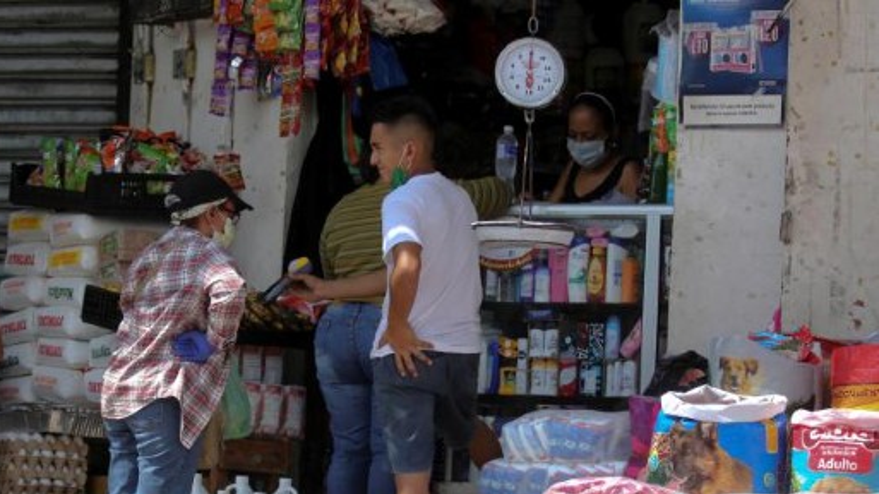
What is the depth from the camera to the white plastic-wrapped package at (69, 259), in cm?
1724.9
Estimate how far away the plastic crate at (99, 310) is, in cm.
1692.9
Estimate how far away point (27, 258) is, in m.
17.755
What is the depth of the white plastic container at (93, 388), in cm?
1702.3
